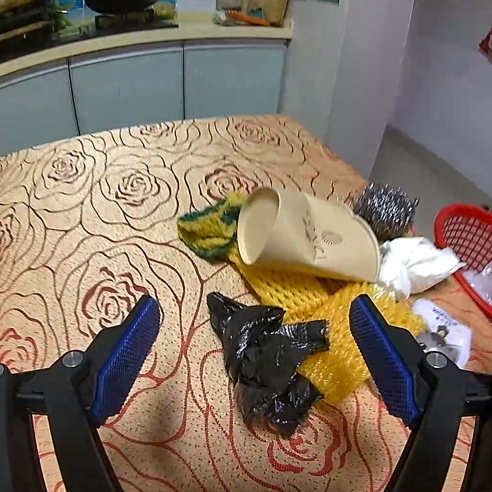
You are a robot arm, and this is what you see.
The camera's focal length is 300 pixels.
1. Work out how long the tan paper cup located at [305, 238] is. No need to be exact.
102 millimeters.
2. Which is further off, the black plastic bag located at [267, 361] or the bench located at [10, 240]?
The bench.
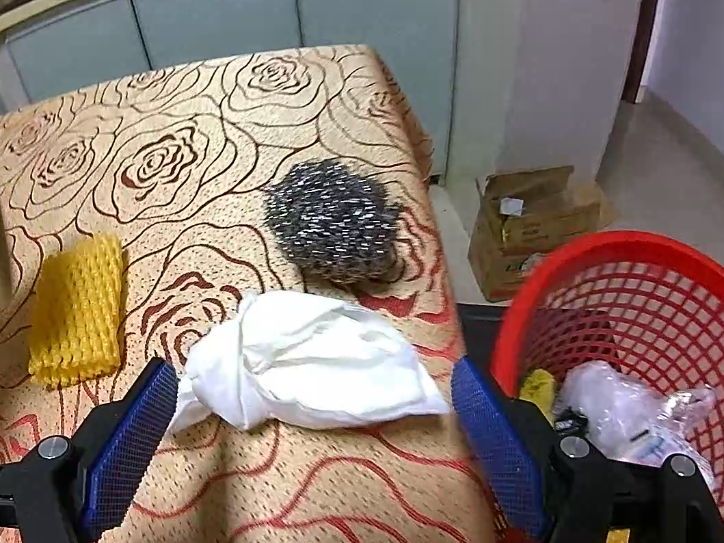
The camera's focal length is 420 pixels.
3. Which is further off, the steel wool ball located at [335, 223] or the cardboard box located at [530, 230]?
The cardboard box.
